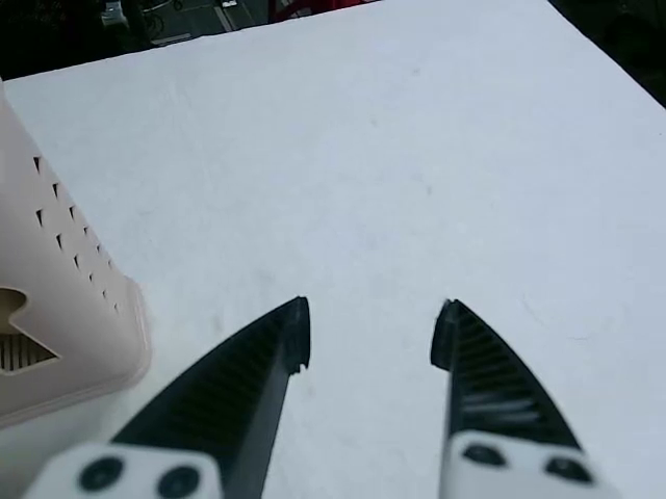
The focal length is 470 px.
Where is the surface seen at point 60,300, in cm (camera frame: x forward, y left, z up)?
(18.3, 10.9, -2.0)

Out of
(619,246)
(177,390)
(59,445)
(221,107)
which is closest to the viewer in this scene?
(177,390)

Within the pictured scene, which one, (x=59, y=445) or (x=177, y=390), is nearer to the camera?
(x=177, y=390)

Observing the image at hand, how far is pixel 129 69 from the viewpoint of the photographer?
0.389 metres

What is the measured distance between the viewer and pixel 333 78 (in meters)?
0.399

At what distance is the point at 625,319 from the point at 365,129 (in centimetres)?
22.6

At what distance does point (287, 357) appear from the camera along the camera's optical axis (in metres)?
0.119

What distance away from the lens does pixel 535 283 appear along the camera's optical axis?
0.309m

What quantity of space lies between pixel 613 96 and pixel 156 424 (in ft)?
1.479

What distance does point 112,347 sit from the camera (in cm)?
23.1

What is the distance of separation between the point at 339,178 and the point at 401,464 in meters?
0.195

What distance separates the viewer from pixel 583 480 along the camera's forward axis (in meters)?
0.074

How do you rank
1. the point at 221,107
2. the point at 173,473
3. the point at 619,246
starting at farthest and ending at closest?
1. the point at 221,107
2. the point at 619,246
3. the point at 173,473

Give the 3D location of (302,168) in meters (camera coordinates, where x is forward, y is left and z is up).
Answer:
(0.348, 0.030, 0.060)

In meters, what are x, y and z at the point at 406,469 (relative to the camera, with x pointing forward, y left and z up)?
(0.248, -0.033, -0.116)

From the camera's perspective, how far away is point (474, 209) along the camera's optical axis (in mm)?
337

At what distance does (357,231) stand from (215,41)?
22.7 cm

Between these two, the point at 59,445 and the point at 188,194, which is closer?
the point at 59,445

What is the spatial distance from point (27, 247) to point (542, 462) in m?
0.163

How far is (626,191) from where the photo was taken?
0.354 meters

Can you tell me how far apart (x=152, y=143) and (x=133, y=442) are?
0.311 metres

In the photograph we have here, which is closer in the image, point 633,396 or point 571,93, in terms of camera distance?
point 633,396

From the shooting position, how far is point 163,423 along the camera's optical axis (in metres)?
0.086
